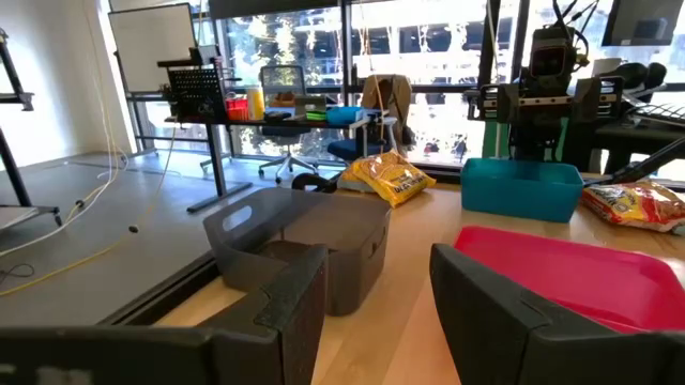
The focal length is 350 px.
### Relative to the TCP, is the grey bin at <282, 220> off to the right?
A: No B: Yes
A

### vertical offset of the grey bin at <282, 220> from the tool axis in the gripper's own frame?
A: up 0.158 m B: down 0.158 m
B

